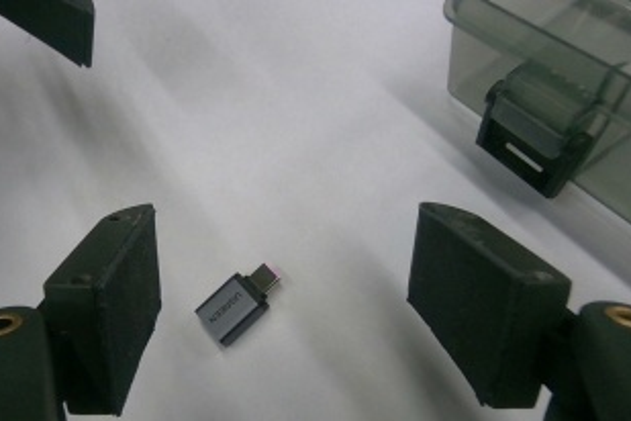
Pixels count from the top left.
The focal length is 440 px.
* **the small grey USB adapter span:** 26 millimeters.
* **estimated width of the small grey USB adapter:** 14 millimeters.
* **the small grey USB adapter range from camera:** 132 millimeters.
